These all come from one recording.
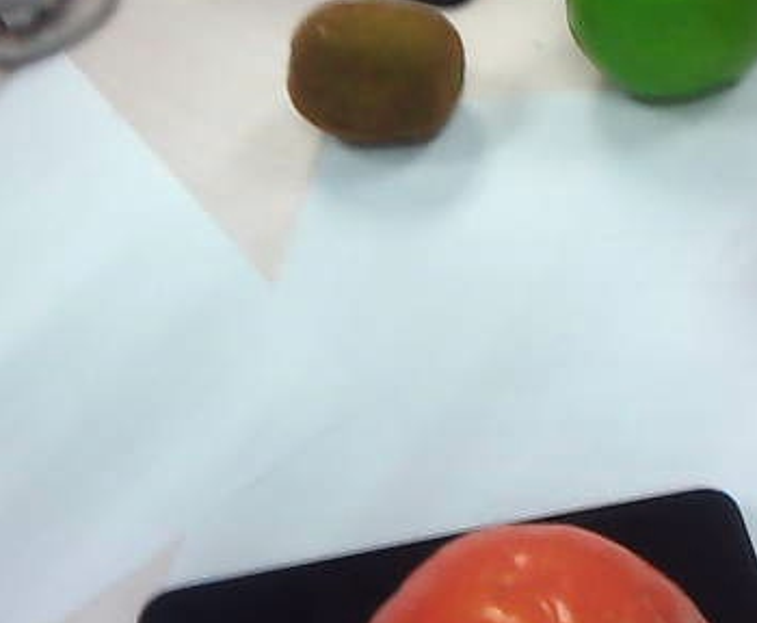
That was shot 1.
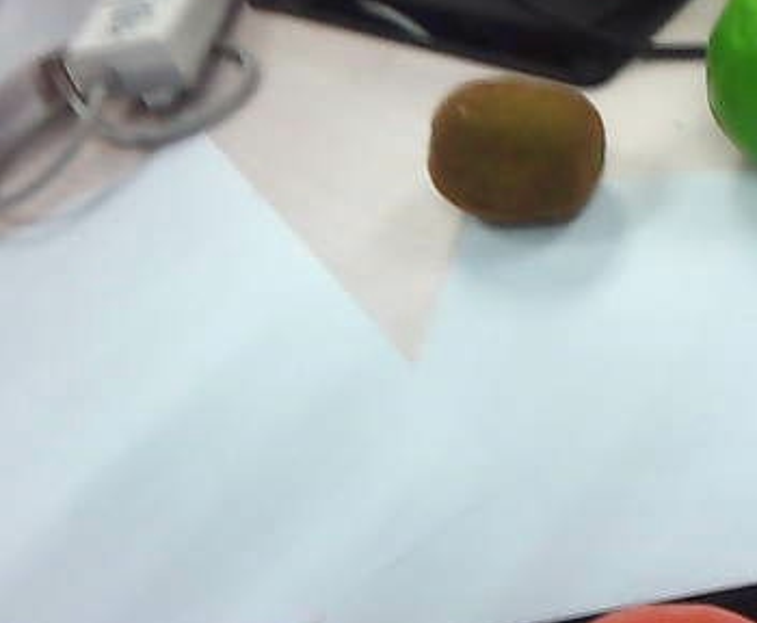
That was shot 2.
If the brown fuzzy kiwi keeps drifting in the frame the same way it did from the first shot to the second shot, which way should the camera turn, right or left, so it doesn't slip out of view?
Right
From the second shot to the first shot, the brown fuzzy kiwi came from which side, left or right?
Right
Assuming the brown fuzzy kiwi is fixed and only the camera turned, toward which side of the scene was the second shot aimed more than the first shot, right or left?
Left
